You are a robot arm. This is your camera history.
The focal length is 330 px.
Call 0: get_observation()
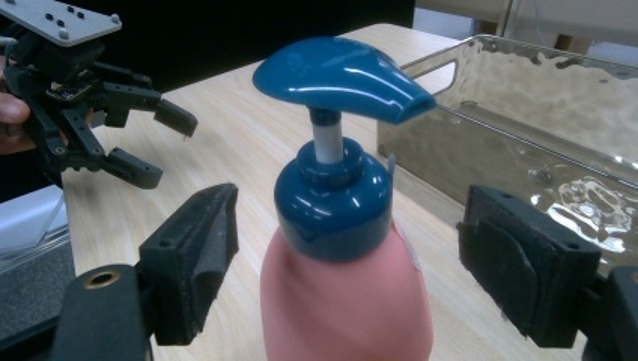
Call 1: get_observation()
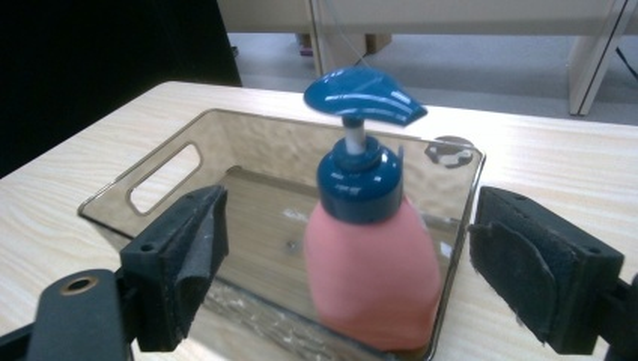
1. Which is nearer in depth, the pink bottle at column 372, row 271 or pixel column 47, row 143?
pink bottle at column 372, row 271
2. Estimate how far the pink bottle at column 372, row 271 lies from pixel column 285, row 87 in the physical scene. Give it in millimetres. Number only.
2021
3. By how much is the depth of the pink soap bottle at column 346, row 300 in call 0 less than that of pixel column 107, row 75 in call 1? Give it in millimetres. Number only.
1037
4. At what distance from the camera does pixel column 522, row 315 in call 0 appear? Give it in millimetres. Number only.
75
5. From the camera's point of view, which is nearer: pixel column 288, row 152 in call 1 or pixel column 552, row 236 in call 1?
pixel column 552, row 236 in call 1
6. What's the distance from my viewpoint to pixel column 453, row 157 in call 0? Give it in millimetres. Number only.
244
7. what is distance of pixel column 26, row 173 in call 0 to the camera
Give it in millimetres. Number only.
1045
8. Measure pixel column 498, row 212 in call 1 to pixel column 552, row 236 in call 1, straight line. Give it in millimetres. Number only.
18
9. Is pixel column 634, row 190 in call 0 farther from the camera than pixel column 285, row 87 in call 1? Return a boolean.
false
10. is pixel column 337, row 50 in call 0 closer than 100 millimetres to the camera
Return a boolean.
true
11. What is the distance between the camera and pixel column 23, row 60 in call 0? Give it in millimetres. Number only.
232
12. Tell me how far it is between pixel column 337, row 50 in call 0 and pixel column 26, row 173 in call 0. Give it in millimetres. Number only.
1359
